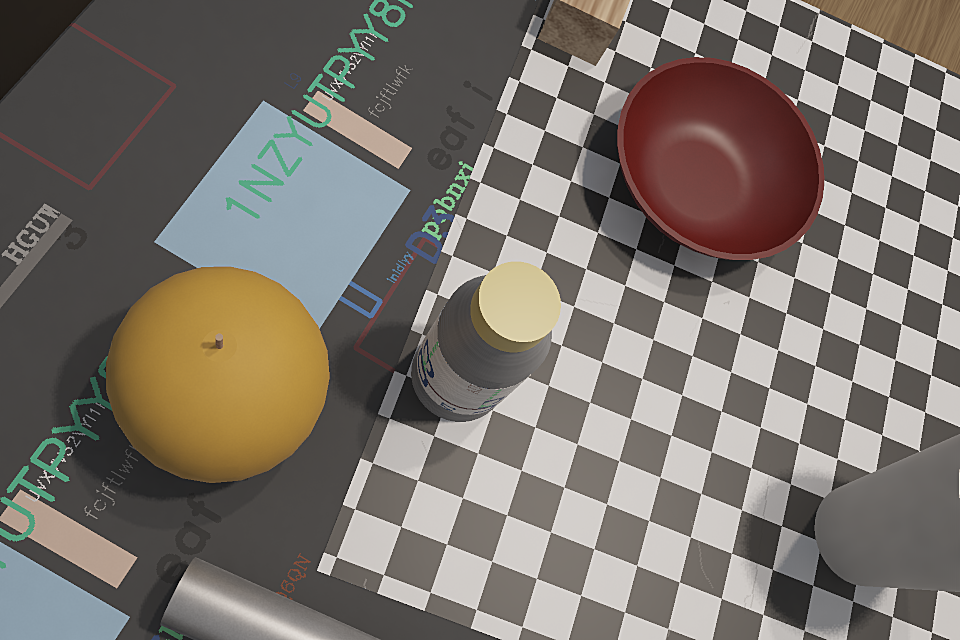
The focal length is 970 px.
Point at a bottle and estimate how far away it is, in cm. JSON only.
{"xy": [486, 341], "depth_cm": 34.7}
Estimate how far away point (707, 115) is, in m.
0.500
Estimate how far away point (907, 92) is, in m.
0.549
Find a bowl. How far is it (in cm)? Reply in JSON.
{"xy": [720, 159], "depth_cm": 49.9}
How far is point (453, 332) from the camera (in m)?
0.359
